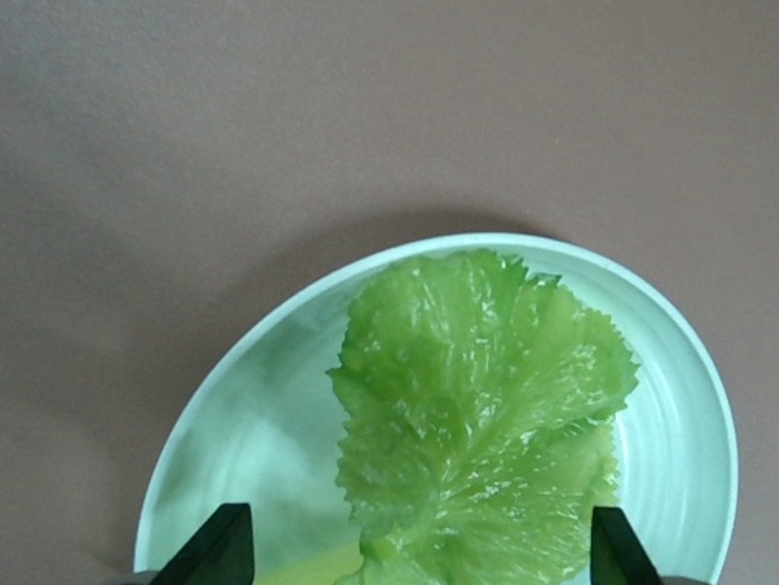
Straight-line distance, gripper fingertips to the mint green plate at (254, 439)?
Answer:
Around 5.8 centimeters
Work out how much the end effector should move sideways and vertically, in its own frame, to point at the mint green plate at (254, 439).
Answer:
5.0 centimeters to the left; 2.5 centimeters up
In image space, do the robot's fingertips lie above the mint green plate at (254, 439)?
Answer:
No
